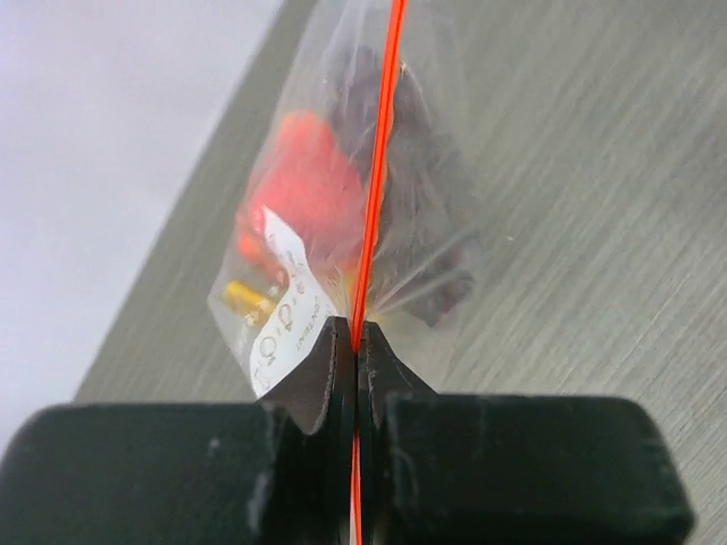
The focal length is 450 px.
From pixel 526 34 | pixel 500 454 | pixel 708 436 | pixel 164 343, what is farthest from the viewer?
pixel 164 343

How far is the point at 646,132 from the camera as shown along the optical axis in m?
0.282

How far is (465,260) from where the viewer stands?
0.320 meters

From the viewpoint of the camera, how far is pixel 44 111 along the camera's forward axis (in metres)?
0.276

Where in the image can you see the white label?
(284, 307)

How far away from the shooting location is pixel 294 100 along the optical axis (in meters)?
0.361

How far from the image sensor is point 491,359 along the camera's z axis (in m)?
0.317

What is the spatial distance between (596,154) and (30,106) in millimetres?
358

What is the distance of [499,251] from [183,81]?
272mm

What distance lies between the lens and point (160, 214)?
1.325 ft

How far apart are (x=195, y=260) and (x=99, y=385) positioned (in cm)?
17.3

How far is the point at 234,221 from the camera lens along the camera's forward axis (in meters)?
0.385

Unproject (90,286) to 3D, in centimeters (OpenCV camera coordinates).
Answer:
(-24.0, 1.0, 38.7)

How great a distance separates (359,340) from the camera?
0.454ft

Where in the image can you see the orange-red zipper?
[382, 147]

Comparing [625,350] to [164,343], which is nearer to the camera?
[625,350]

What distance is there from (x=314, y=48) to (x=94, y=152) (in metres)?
0.184

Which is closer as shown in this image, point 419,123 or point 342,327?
point 342,327

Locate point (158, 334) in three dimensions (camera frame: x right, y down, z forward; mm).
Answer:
(-193, 56, 416)
